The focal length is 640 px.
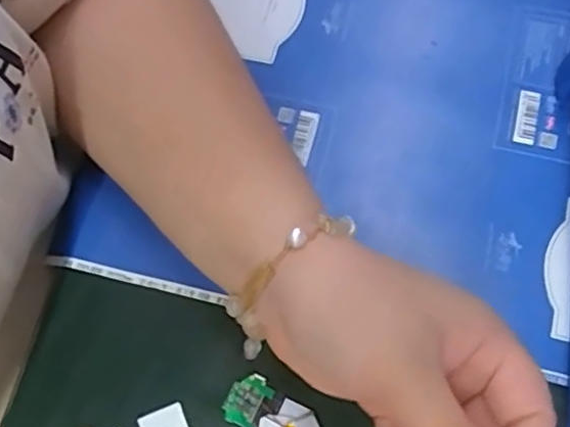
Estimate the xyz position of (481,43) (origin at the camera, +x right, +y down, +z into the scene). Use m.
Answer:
(0.112, -0.096, 0.369)

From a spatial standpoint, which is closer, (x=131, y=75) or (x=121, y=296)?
(x=131, y=75)

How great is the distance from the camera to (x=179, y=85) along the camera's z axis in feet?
0.961

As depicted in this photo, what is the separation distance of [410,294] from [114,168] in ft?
0.517

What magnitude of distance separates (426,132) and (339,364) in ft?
0.530

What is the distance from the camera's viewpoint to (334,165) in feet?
1.147

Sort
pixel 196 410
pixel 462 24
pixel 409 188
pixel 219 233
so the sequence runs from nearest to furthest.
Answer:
1. pixel 219 233
2. pixel 196 410
3. pixel 409 188
4. pixel 462 24

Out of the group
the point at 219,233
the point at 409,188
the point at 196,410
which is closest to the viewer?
the point at 219,233

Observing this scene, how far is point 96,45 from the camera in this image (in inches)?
11.69

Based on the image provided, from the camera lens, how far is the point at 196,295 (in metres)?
0.329

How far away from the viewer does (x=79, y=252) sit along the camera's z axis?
33.8 cm

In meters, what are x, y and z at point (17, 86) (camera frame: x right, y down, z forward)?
(-0.104, -0.049, 0.258)

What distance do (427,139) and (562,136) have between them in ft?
0.237

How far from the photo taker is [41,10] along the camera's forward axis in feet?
0.960

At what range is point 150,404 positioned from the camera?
311 millimetres

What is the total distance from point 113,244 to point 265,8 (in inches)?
6.47

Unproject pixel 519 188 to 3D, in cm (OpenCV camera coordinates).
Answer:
(12.2, -1.3, 33.3)

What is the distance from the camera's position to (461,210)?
1.088 feet

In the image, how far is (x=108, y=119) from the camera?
0.987 ft

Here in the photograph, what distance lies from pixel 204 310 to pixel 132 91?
0.366 feet

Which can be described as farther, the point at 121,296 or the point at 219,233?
the point at 121,296

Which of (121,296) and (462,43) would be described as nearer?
(121,296)

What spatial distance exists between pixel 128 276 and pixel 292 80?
142 millimetres
